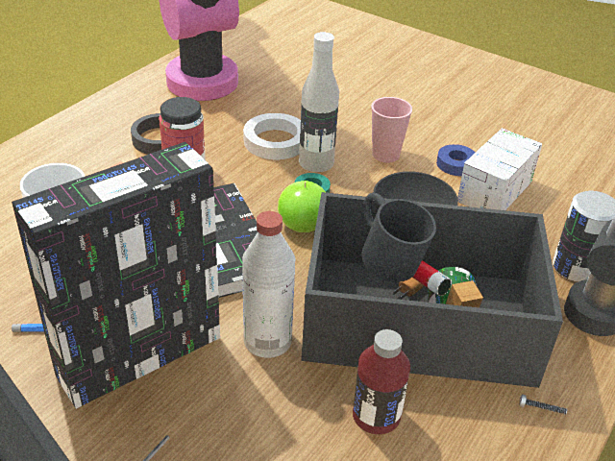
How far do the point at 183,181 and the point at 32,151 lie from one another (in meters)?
0.60

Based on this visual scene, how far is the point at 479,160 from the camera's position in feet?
4.04

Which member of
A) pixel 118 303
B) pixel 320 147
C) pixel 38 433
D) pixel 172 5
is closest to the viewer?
pixel 38 433

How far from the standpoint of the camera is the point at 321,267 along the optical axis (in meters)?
1.14

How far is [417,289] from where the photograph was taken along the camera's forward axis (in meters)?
1.10

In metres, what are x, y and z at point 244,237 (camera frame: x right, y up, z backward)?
(-0.092, -0.010, -1.150)

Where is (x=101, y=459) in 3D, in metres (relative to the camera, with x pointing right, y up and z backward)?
(-0.231, -0.257, -0.885)

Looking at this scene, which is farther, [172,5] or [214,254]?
[172,5]

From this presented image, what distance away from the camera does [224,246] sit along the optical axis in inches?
44.65

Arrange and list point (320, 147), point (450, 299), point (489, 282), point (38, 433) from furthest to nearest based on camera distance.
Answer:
point (320, 147) → point (489, 282) → point (450, 299) → point (38, 433)

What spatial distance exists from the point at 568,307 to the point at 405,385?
31.6 cm

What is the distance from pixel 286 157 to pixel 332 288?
1.066ft

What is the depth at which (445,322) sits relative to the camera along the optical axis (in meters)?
0.93

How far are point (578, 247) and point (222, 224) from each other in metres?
0.51

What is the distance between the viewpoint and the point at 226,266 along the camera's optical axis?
110.2cm

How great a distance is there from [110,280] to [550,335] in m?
0.51

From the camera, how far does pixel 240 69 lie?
1581 mm

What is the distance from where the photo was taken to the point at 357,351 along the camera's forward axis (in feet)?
3.23

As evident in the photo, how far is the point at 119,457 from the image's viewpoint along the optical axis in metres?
0.89

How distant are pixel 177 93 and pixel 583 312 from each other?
32.86 inches

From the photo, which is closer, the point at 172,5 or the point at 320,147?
the point at 320,147

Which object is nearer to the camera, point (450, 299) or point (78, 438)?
point (78, 438)

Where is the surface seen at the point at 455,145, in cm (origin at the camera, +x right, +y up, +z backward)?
(25.5, 14.7, -136.8)
